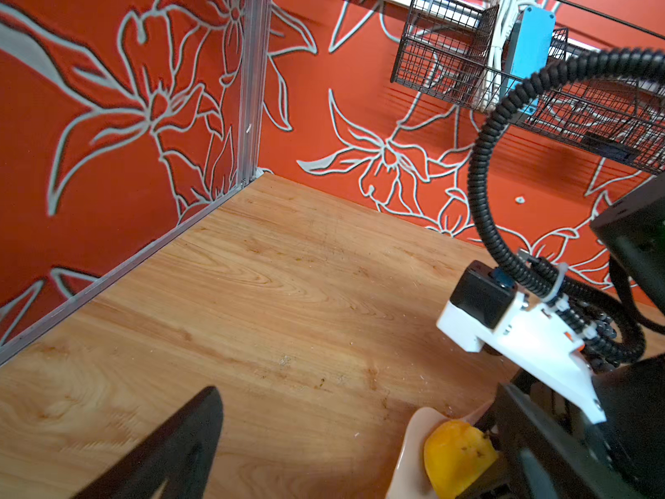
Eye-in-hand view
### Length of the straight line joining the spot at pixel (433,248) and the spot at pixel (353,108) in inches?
13.0 in

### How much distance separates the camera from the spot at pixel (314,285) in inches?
17.0 in

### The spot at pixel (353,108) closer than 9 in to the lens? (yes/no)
No

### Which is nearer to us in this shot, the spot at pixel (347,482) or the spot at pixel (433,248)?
The spot at pixel (347,482)

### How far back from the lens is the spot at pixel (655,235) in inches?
4.2 in

